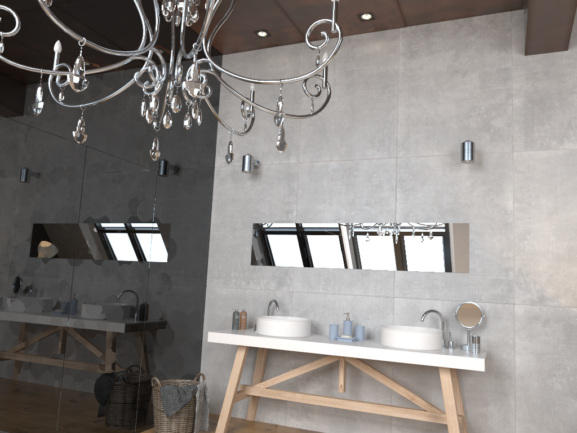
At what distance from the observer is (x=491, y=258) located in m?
3.71

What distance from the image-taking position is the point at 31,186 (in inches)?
115

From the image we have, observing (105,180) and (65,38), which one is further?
(105,180)

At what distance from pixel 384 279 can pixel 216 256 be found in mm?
1565

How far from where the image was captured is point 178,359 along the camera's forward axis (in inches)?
166

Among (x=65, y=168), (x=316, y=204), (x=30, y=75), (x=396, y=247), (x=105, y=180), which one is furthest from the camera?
(x=316, y=204)

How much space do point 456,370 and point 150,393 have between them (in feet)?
7.60

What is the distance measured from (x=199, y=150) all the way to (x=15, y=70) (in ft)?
6.15

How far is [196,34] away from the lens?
451 cm

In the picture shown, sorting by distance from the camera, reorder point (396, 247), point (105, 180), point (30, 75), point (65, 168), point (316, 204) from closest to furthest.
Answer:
point (30, 75)
point (65, 168)
point (105, 180)
point (396, 247)
point (316, 204)

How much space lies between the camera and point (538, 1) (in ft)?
10.6

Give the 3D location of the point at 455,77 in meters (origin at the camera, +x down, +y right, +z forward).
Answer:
(-1.11, 1.33, 4.00)

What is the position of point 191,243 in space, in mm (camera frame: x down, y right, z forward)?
(241, -857, 4407)

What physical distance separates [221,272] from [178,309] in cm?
55

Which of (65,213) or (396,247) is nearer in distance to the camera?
(65,213)

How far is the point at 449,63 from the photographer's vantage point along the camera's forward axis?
159 inches

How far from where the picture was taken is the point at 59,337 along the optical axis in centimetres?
309

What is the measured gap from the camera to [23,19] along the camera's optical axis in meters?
2.87

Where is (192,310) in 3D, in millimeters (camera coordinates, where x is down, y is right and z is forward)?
(836, -846, 4425)

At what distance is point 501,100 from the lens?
3.83 m

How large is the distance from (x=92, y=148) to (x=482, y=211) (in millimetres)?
2842

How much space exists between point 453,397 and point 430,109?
7.17ft
